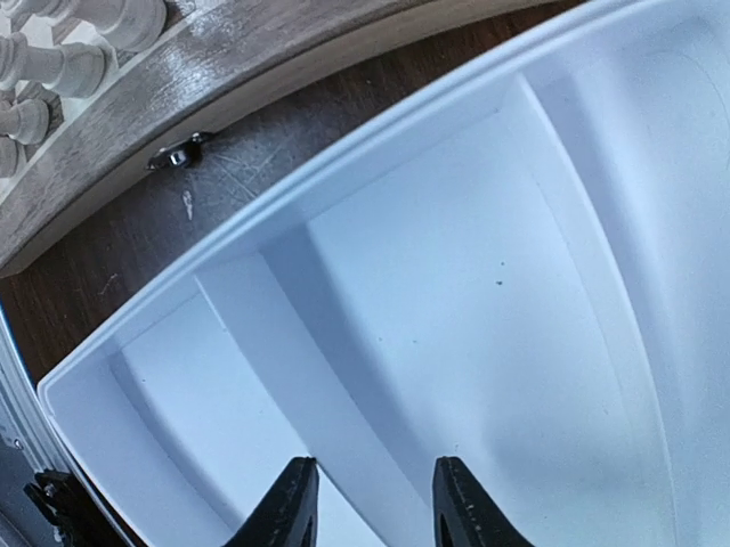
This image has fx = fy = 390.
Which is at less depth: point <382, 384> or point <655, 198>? point <655, 198>
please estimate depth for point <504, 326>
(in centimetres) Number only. 10.3
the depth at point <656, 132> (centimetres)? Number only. 8.2
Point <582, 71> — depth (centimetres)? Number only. 8.3
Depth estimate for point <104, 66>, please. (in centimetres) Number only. 8.6
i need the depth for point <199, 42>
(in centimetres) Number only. 8.0
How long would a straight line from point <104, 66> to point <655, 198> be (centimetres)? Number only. 16.4
